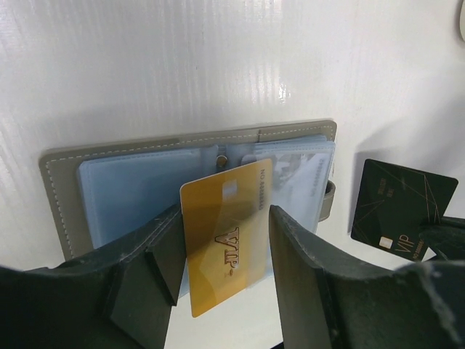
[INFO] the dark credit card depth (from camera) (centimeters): 19.4
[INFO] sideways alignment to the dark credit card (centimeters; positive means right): 11.8
